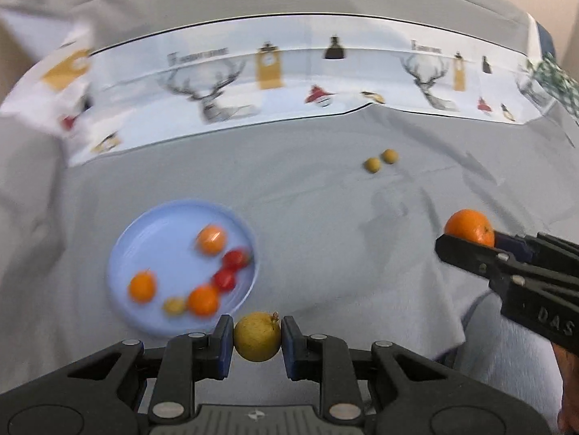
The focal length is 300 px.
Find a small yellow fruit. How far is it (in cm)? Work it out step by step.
Location: (257, 337)
Edges: (257, 311), (257, 362)
Size in the image = 362 - 311 = 51 px
Physical size: about 2.3 cm
Distance from the camera = focal length * physical size / size in the image = 300 * 2.3 / 51 = 13.5 cm
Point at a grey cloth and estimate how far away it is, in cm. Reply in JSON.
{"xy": [308, 230], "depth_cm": 41.3}
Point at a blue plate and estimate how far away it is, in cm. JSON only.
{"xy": [154, 238], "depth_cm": 38.7}
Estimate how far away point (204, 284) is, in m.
0.358
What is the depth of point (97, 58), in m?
0.448
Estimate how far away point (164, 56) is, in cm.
49.9
